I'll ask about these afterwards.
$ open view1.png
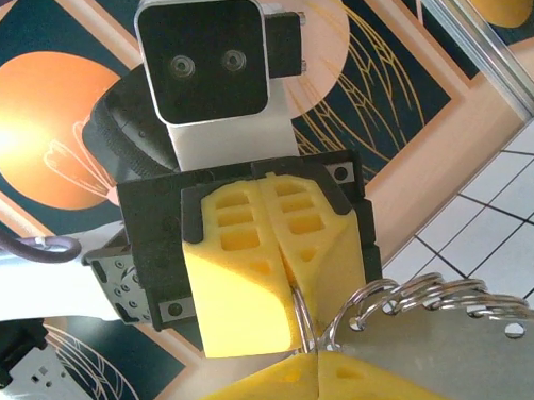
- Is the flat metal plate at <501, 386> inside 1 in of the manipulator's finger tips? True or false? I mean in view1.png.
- false
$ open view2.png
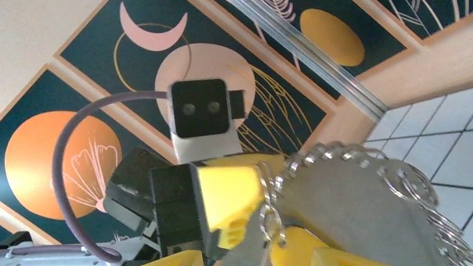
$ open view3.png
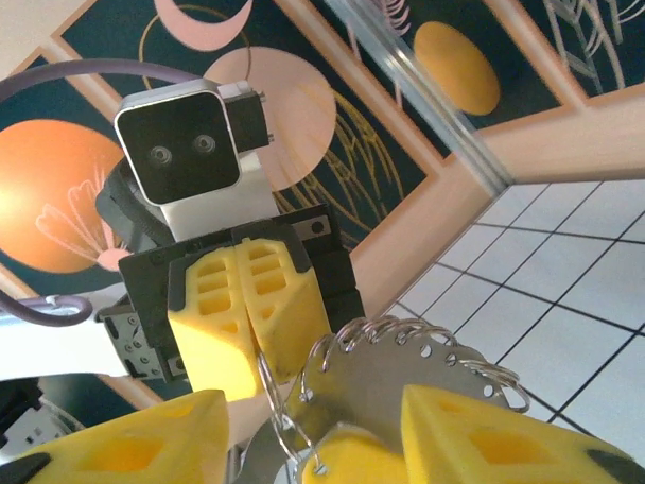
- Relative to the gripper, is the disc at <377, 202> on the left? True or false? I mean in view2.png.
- false
